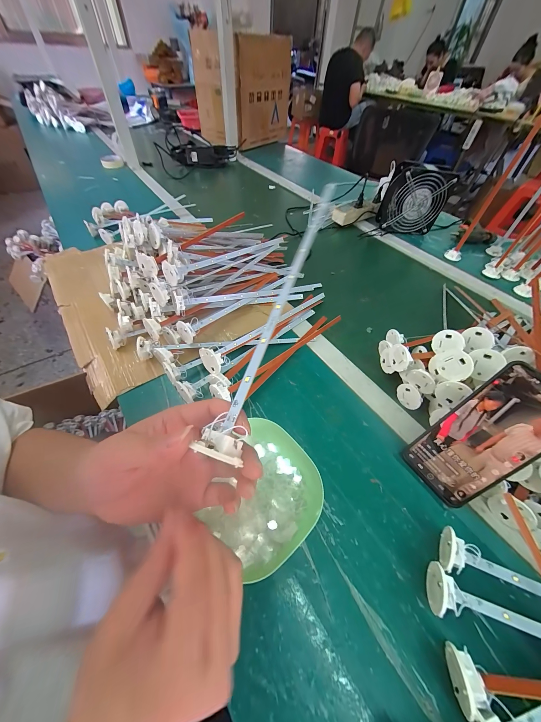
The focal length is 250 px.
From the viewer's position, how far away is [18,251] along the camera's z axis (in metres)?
1.31

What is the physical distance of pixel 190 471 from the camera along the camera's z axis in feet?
0.64

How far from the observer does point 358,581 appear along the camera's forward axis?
9.74 inches

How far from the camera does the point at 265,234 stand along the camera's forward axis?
0.64m

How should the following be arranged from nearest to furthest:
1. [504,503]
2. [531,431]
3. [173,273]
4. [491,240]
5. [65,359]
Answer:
1. [531,431]
2. [504,503]
3. [173,273]
4. [491,240]
5. [65,359]

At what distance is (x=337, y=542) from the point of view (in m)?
0.27

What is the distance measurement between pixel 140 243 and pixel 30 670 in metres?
0.52

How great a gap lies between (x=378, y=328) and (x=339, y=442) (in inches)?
10.28

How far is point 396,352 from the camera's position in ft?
1.16

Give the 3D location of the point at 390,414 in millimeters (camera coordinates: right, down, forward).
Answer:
(176, 78, 363)

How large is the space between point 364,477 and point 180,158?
139.2cm

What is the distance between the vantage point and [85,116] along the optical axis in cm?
152.3

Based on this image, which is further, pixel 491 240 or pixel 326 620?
pixel 491 240

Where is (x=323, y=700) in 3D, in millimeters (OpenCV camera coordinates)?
(44, 278, 204)

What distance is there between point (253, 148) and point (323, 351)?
1432 millimetres

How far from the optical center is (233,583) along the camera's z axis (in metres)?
0.17

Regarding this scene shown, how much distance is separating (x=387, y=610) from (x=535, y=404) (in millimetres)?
247

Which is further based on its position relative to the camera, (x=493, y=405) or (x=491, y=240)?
(x=491, y=240)

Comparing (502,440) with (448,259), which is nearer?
(502,440)

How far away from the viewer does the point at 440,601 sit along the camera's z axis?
0.22 m

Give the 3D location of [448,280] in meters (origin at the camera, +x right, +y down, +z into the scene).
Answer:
(0.428, -0.194, 0.596)

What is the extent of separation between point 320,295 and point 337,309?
0.05 metres

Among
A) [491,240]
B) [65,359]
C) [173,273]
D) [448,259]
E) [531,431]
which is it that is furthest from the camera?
[65,359]
